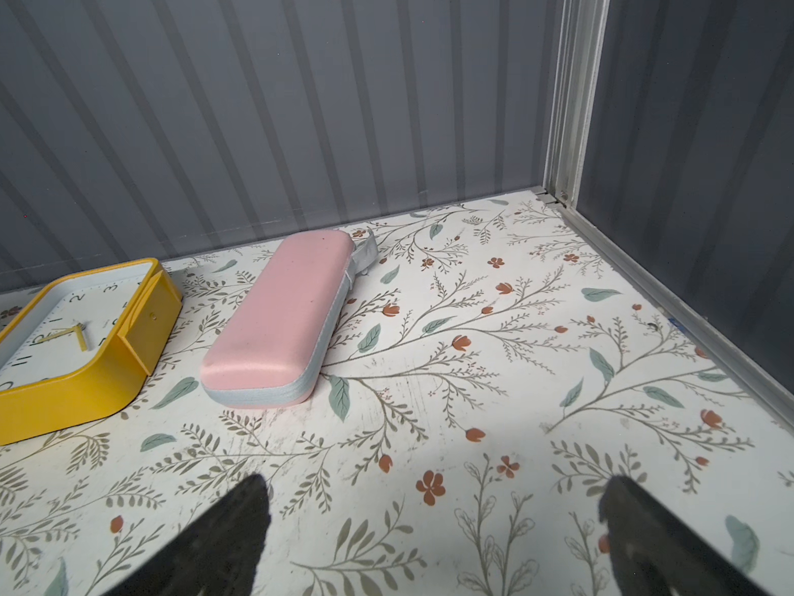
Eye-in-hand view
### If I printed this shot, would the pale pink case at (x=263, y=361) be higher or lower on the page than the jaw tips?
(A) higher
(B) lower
A

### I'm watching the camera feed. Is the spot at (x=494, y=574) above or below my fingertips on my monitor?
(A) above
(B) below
B

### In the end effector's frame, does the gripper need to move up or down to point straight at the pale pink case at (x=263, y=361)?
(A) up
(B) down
B

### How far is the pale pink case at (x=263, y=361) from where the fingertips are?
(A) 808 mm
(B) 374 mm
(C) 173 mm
C

